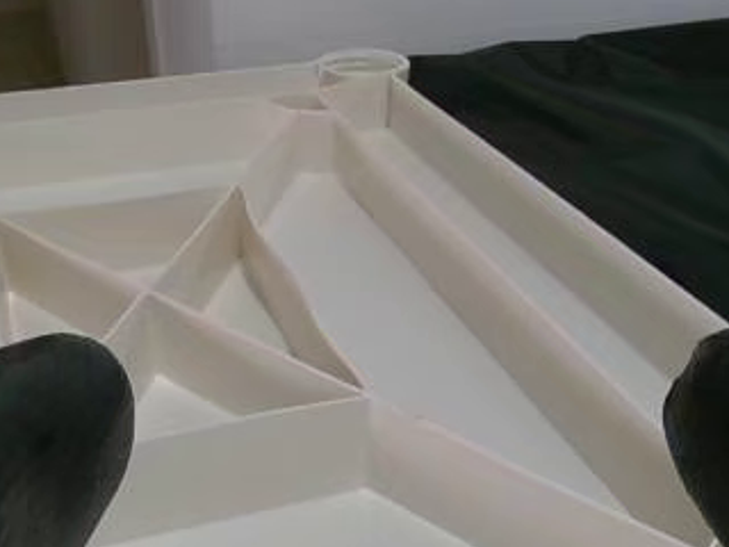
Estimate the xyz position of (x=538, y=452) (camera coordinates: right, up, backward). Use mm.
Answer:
(53, -54, -276)

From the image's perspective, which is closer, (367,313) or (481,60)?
(367,313)

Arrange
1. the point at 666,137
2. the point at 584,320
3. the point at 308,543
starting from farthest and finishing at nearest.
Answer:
the point at 666,137
the point at 584,320
the point at 308,543

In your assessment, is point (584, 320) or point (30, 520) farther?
point (584, 320)

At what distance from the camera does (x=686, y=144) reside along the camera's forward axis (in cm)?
48.6

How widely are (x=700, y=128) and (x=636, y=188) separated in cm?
9.4

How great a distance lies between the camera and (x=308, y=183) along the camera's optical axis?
438 millimetres

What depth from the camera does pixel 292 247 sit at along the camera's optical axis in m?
0.387

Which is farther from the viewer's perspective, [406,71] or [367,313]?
[406,71]

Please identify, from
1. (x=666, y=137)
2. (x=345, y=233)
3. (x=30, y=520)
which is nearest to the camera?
(x=30, y=520)

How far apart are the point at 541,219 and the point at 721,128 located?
0.186m

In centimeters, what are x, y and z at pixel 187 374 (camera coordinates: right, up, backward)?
(-5.6, -3.2, -29.2)

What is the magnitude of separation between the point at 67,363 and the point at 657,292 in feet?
0.886

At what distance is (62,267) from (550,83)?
34.1 centimetres

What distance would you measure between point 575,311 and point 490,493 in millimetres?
108

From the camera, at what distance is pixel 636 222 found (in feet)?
1.345

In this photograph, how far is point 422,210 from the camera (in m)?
0.387

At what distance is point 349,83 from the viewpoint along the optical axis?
51.1 cm

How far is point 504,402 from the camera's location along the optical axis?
0.298 m

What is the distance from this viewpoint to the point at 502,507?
24.0 centimetres

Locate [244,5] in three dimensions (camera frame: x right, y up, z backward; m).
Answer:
(-0.073, 0.164, -0.564)

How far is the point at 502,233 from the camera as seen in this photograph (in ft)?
1.271
